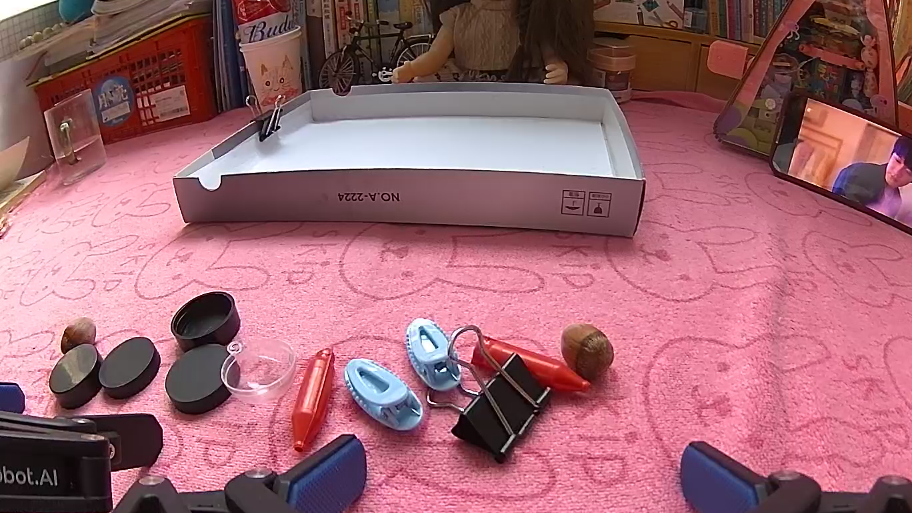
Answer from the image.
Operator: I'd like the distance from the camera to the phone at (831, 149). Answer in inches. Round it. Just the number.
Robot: 14
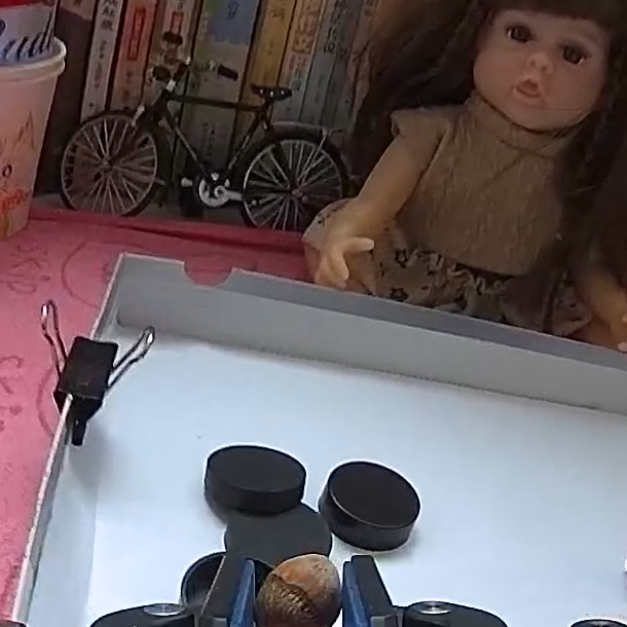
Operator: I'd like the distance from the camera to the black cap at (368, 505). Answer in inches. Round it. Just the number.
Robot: 10
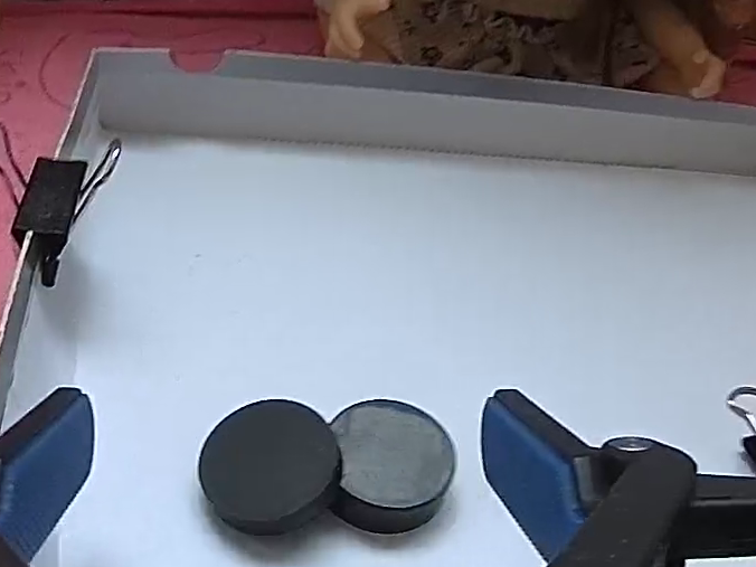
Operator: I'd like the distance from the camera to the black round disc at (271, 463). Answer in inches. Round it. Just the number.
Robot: 7
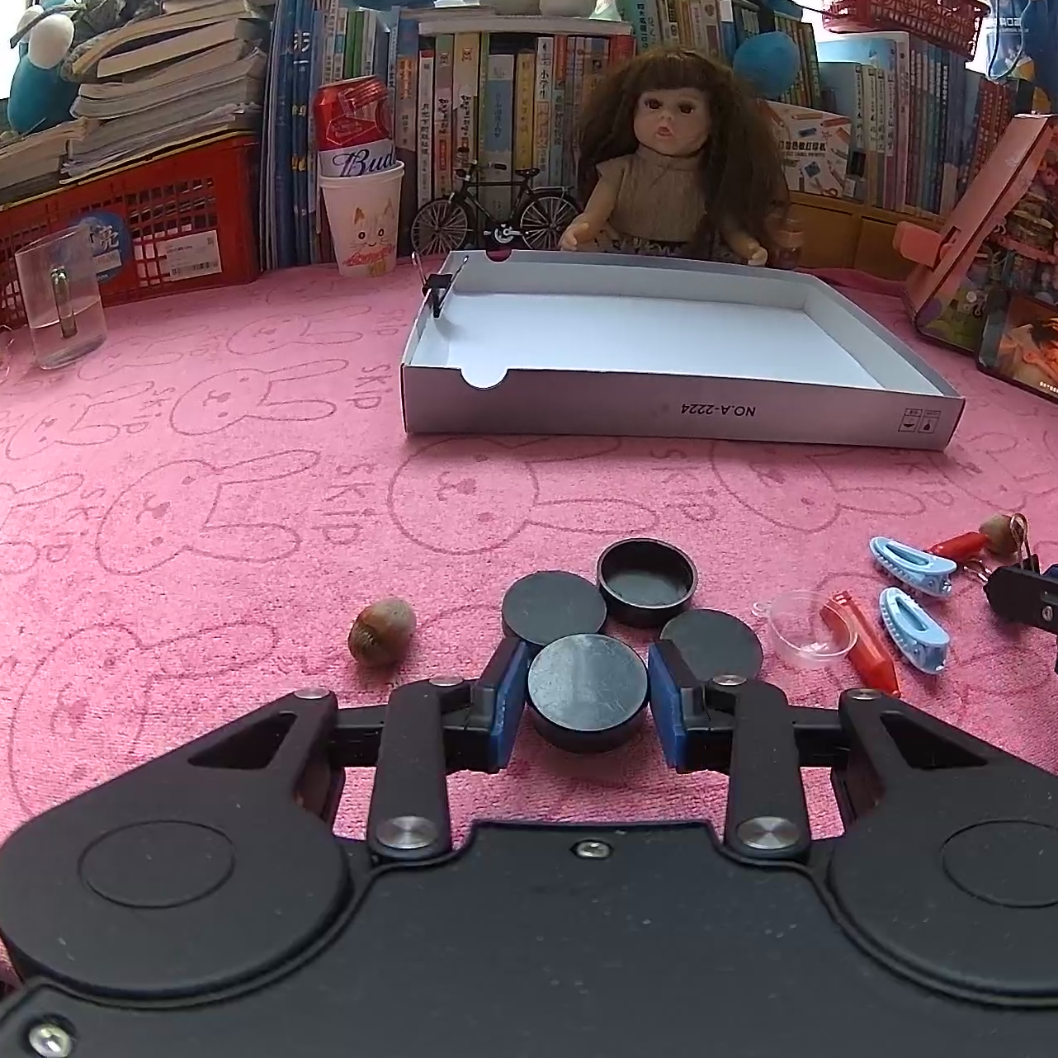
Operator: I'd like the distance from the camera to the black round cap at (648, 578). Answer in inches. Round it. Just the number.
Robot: 8
